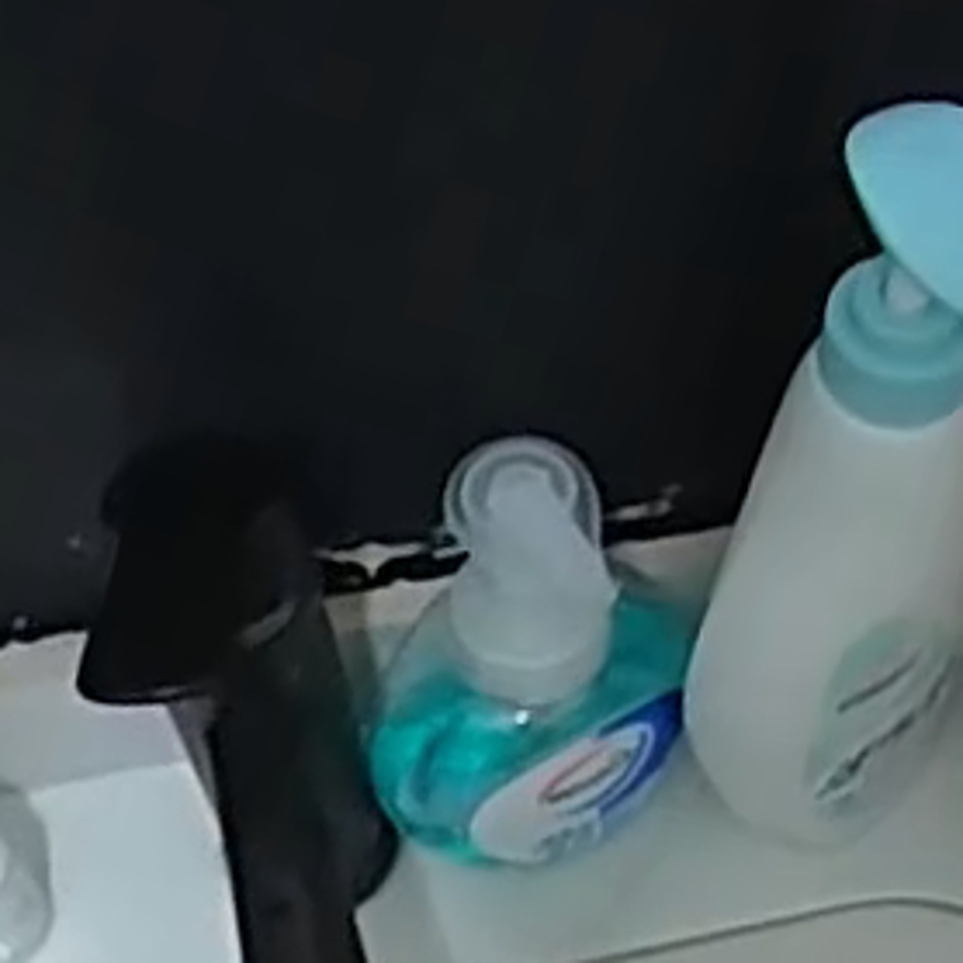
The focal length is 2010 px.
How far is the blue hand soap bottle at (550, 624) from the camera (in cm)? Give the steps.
Edges: (526, 435), (526, 867)
Real size: about 11.4 cm
Apparent size = 867 - 435 = 432 px
Distance = focal length * real size / apparent size = 2010 * 11.4 / 432 = 53.0 cm
